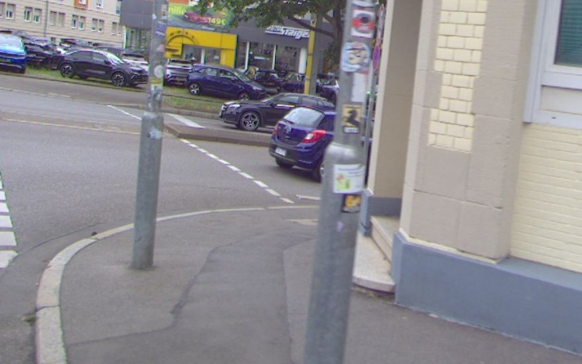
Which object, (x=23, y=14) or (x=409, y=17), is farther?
(x=23, y=14)

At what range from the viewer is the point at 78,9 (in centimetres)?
7485

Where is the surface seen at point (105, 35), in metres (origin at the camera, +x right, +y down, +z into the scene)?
(-21.33, -16.64, 80.90)

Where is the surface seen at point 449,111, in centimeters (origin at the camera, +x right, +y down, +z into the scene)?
(103, -44, 417)

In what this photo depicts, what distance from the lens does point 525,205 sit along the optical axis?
4.06 metres

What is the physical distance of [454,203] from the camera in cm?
416

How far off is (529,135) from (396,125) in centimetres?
182

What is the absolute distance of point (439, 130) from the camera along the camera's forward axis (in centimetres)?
421

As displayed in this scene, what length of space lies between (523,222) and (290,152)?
926 centimetres

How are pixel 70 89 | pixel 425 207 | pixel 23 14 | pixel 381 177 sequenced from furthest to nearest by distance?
pixel 23 14, pixel 70 89, pixel 381 177, pixel 425 207

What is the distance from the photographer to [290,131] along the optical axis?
1343 cm

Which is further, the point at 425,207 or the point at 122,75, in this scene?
the point at 122,75

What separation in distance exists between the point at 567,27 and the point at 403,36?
1.91m

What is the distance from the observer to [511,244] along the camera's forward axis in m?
4.10

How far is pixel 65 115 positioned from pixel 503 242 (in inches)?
654

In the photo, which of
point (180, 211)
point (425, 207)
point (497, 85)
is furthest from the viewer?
point (180, 211)

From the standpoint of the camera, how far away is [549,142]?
3.93 meters

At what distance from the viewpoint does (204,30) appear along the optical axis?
44.5 m

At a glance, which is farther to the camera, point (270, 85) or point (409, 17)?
point (270, 85)

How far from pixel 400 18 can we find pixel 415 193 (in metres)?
1.82

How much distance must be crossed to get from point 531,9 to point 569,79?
0.49 metres

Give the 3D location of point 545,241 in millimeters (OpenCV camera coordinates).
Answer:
(1598, 369, 3976)

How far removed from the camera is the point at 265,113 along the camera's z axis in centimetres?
2302
